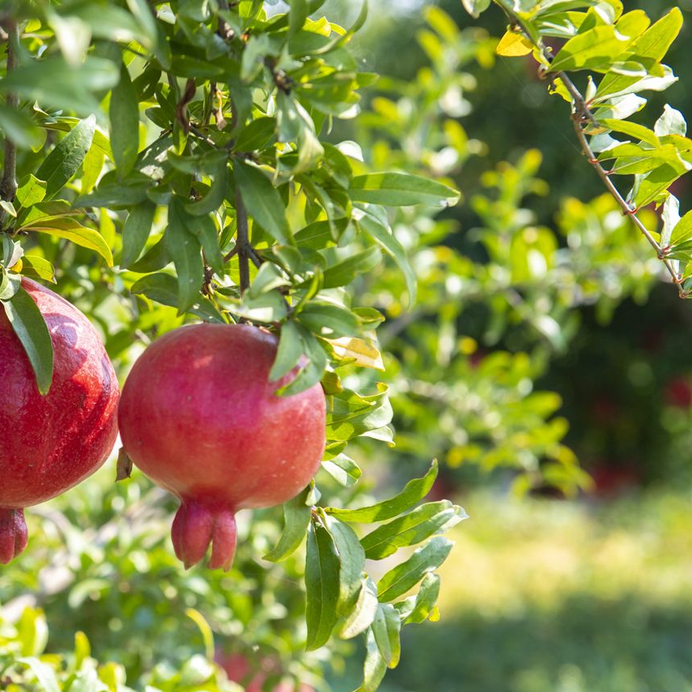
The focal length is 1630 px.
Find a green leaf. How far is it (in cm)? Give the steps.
Location: (321, 586)
Edge pixels: (320, 646), (321, 525)
Apparent size = √((321 - 320)² + (646 - 525)²) = 121 px
Actual size ≈ 4.7 cm
Distance from the camera = focal length · actual size / apparent size = 1630 · 4.7 / 121 = 63.3 cm
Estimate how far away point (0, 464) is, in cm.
58.7
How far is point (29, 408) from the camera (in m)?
0.584
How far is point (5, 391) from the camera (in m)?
0.581
